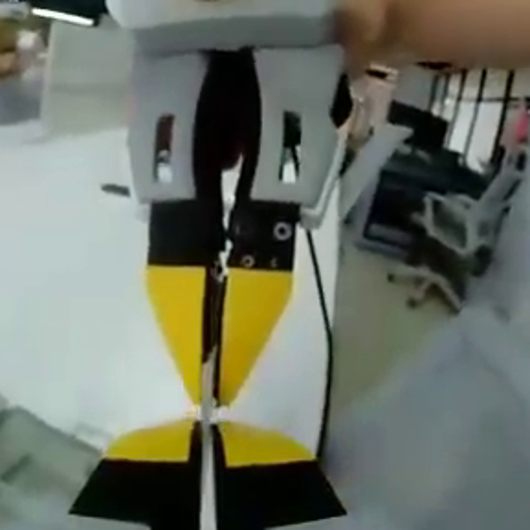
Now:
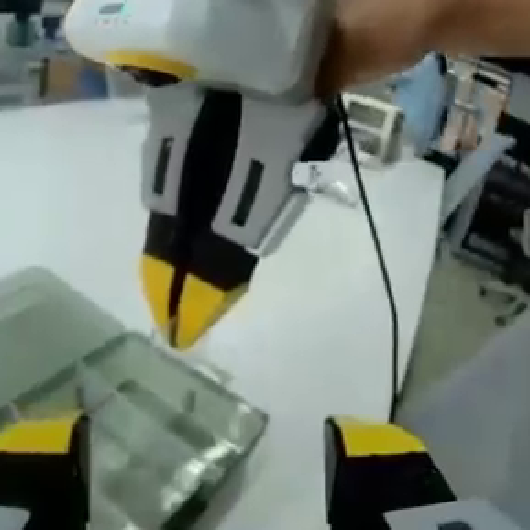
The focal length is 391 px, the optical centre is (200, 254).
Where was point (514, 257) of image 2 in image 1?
[418, 240]
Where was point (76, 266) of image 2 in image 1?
out of view
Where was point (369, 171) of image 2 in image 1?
hidden
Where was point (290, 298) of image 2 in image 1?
hidden
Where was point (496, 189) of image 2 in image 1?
[392, 177]
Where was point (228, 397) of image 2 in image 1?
hidden
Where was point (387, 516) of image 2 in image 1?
on the gripper
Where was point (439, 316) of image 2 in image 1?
[348, 308]
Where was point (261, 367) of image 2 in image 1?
[163, 420]
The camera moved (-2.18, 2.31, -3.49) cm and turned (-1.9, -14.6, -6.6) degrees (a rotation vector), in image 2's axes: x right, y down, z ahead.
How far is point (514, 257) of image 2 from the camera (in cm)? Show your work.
Same point in image 1: (418, 240)
Lens distortion: too large to triangulate
Depth by eye ≈ 222.4 cm
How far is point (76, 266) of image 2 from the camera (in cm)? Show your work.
Same point in image 1: out of view, so can't triangulate
Depth by eye ≈ 40.5 cm
